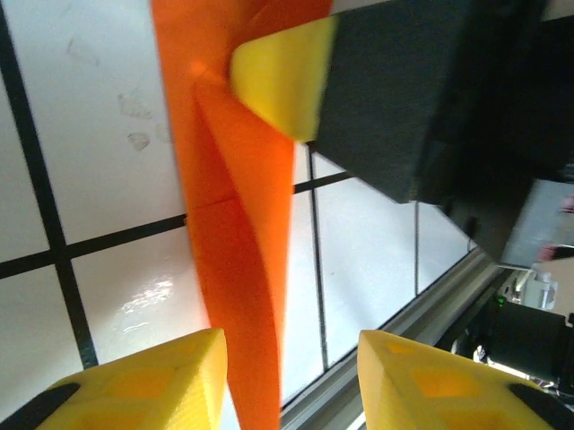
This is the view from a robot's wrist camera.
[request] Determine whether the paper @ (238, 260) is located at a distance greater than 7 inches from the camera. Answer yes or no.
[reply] no
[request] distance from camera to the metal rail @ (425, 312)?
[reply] The camera is 26.5 centimetres from the metal rail @ (425, 312).
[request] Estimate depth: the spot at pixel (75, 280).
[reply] Approximately 9.6 centimetres.
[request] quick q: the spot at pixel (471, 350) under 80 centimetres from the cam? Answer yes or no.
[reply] yes
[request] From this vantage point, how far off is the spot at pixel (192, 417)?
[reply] Roughly 6.3 centimetres from the viewpoint.
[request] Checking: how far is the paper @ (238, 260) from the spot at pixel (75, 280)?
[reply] They're about 5.1 centimetres apart.
